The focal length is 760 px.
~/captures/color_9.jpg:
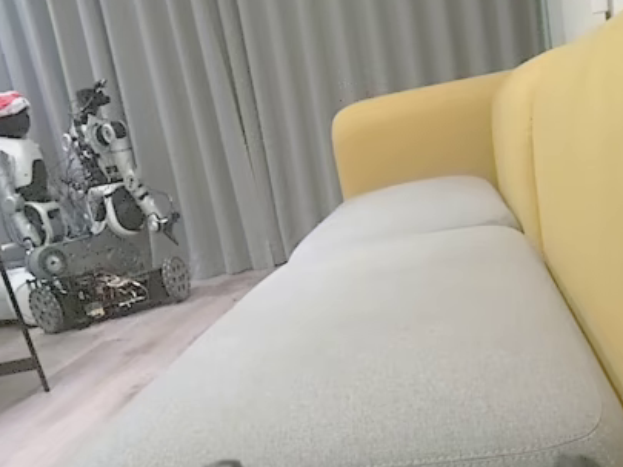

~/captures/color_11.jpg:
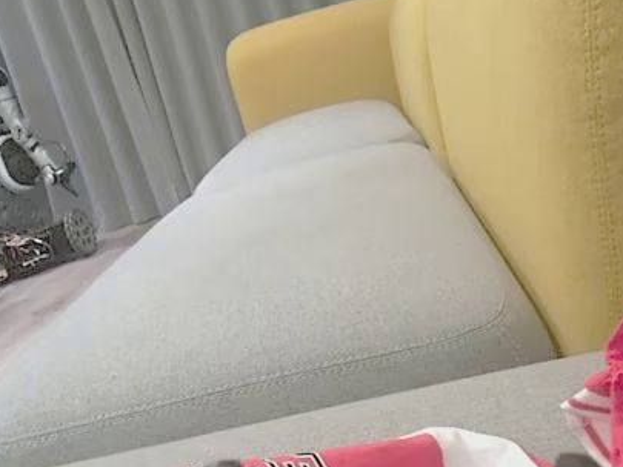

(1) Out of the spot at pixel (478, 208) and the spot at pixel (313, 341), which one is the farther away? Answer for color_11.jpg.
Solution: the spot at pixel (478, 208)
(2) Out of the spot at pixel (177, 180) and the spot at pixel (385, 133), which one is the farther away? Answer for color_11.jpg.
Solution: the spot at pixel (177, 180)
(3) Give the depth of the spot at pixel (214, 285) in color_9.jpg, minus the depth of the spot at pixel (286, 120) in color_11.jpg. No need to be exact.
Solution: 1.0 m
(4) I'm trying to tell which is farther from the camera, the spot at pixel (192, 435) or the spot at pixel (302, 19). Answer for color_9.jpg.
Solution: the spot at pixel (302, 19)
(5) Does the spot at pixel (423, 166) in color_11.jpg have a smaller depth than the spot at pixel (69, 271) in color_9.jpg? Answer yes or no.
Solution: yes
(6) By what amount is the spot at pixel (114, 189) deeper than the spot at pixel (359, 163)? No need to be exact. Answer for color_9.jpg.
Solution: 0.6 m
